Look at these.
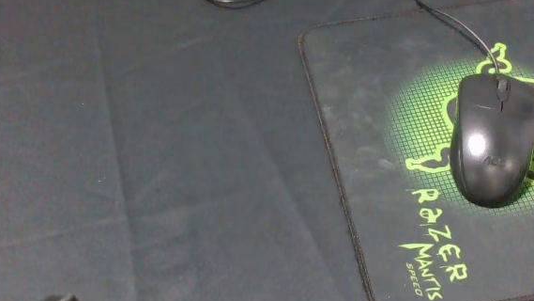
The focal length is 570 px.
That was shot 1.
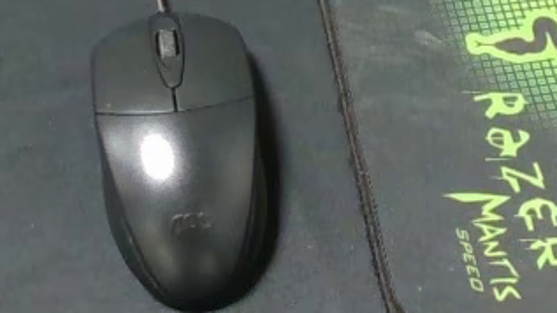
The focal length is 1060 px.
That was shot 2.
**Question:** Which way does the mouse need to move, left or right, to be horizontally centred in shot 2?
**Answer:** right

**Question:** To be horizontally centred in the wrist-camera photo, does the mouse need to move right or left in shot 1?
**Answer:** left

